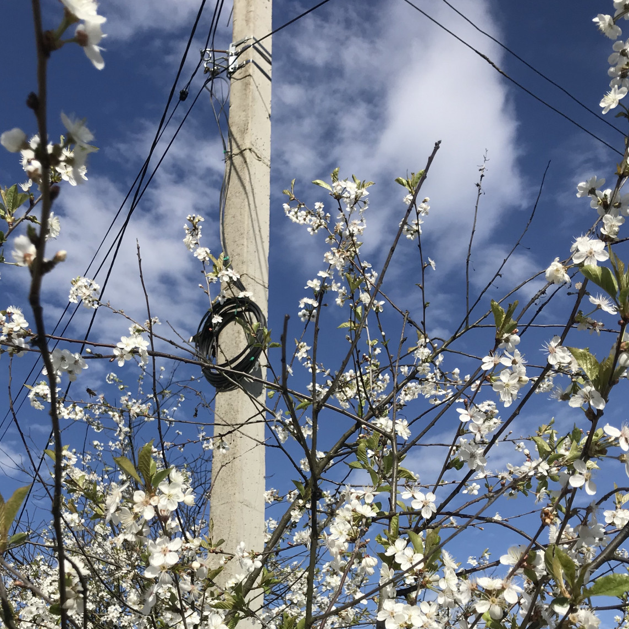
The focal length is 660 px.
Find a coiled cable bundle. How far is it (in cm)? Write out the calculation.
Pixel: (212, 341)
Opposite edges: (218, 390), (241, 297)
Apparent span = sqrt((241 - 218)^2 + (390 - 297)^2) = 96 px
True span: about 41.0 cm
Depth = focal length * true span / apparent span = 660 * 41.0 / 96 = 281.9 cm
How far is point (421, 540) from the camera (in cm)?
150.1
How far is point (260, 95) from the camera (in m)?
3.329
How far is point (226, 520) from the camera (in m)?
2.478
